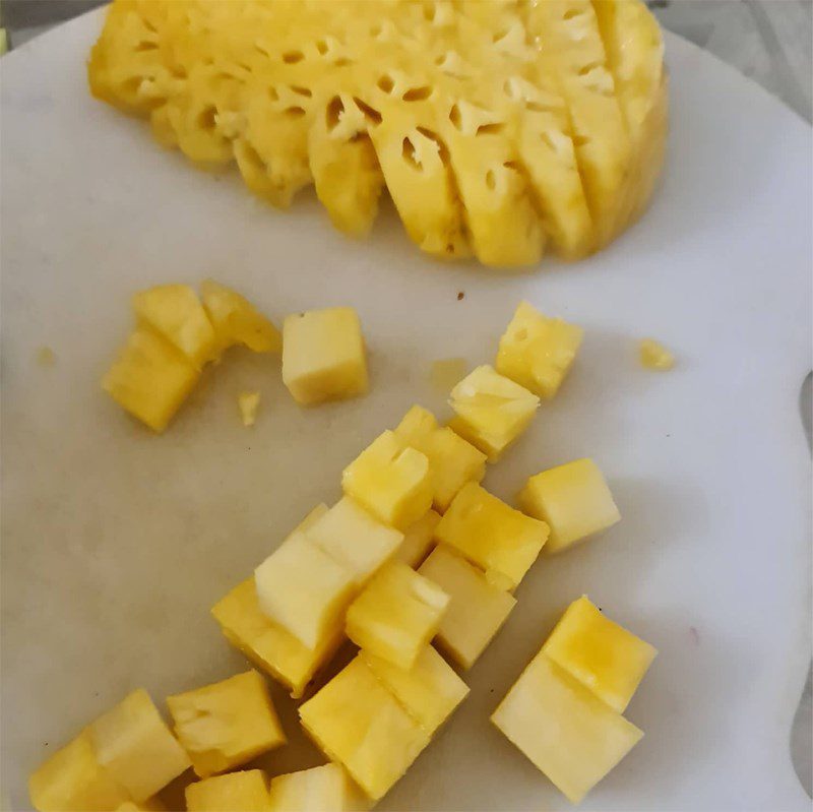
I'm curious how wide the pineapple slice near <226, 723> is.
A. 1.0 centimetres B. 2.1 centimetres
B.

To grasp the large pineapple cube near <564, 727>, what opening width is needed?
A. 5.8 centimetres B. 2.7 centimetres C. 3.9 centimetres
B.

